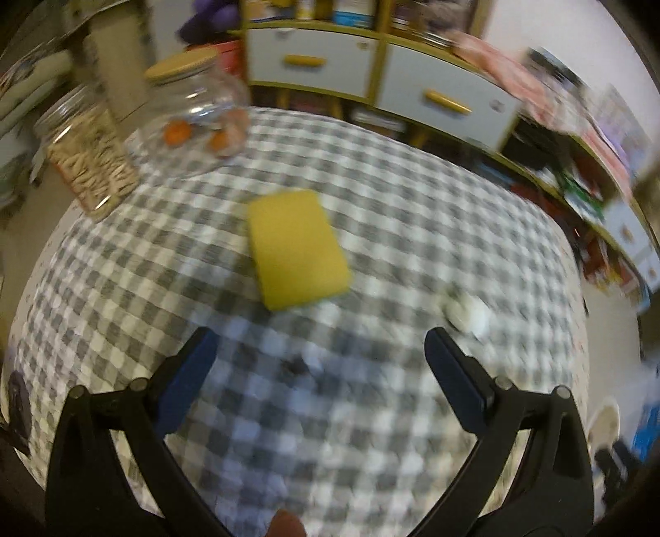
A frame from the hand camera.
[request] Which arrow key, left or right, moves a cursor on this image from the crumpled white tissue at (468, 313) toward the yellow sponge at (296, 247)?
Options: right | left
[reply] left
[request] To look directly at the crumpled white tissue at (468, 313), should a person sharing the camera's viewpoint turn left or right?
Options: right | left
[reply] right
